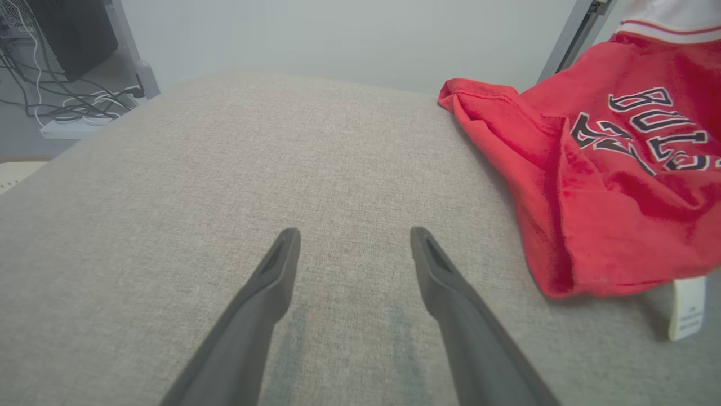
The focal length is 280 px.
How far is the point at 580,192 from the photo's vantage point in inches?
6.81

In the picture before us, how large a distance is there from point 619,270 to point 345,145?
19.4cm

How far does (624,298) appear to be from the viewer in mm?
151

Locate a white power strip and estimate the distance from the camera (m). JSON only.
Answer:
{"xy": [68, 129], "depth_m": 0.840}

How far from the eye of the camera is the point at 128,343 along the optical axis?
118 millimetres

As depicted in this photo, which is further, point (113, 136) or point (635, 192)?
point (113, 136)

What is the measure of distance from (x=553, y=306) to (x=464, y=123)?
16.7 centimetres

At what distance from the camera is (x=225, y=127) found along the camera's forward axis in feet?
0.82

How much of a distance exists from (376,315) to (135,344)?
0.11 meters

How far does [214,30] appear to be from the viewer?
0.59 m

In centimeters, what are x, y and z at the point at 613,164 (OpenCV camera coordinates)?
(19.6, -2.5, 20.5)

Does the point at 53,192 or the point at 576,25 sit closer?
the point at 53,192

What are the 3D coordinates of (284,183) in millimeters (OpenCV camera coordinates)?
(-53, -9, 196)

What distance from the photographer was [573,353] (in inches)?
5.10

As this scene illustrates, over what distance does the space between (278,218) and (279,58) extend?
568mm

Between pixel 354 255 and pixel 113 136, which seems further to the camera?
pixel 113 136

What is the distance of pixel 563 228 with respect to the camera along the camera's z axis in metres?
0.14

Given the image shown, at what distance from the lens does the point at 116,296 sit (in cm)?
13.2
